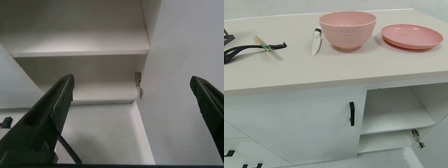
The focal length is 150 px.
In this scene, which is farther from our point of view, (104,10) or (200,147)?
(104,10)

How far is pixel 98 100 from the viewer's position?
65.0cm

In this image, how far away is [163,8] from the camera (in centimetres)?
31.5

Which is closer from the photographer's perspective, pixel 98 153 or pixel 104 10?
pixel 104 10

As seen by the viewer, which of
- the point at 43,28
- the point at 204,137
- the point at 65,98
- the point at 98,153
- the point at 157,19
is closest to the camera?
the point at 65,98

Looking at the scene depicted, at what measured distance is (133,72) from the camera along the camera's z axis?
0.69 meters

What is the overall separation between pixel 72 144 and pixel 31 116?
0.64m

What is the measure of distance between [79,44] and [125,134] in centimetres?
43.8

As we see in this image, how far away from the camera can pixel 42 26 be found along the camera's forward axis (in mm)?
474

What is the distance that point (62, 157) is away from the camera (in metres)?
0.63

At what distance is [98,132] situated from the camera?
68.7 centimetres

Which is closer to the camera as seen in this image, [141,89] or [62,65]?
[141,89]

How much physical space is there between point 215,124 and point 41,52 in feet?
1.43

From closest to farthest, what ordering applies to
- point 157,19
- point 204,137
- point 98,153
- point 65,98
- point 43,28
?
point 65,98 < point 204,137 < point 157,19 < point 43,28 < point 98,153

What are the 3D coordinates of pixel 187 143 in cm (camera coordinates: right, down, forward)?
(15.1, 11.9, 29.6)

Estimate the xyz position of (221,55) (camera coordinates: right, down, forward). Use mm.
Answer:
(134, -35, 178)

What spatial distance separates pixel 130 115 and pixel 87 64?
1.034 ft

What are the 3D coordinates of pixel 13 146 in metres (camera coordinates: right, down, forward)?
(-0.041, 0.026, 0.067)

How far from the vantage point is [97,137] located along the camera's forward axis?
67.5 centimetres

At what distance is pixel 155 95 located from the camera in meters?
0.43

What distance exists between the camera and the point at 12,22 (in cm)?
47.7

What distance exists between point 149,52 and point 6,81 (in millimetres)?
488

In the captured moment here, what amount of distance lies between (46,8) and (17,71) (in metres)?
0.23
